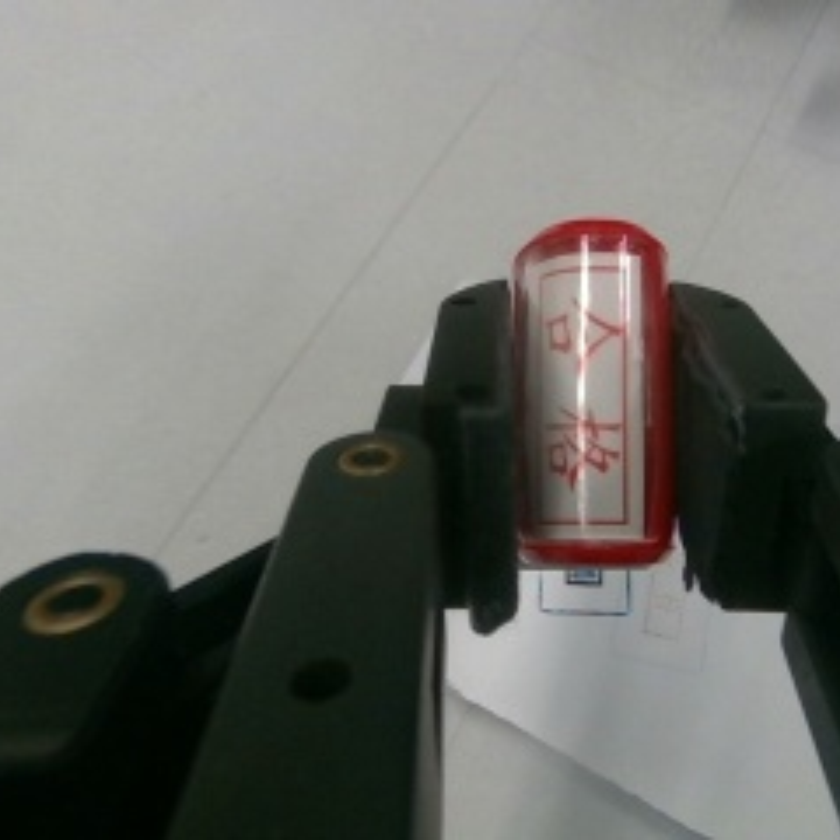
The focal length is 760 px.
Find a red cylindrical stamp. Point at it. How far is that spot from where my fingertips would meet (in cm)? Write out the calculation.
Where the fingertips would meet: pixel (569, 387), depth ≈ 10.8 cm
Red cylindrical stamp: pixel (589, 281), depth ≈ 10.3 cm
Ahead = object depth − fingertip depth = 10.3 − 10.8 = -0.5 cm
Right of the fingertips ≈ 0.3 cm
Down from the fingertips ≈ -1.4 cm
Total distance = √(ahead² + right² + down²) = √((-0.5)² + 0.3² + (-1.4)²) = 1.5 cm
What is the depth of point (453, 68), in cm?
27.1
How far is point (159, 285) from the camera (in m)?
0.23
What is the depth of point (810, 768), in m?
0.18
